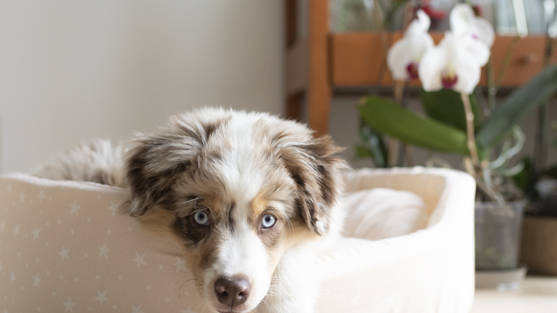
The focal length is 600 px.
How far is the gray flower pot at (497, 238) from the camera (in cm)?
287.5
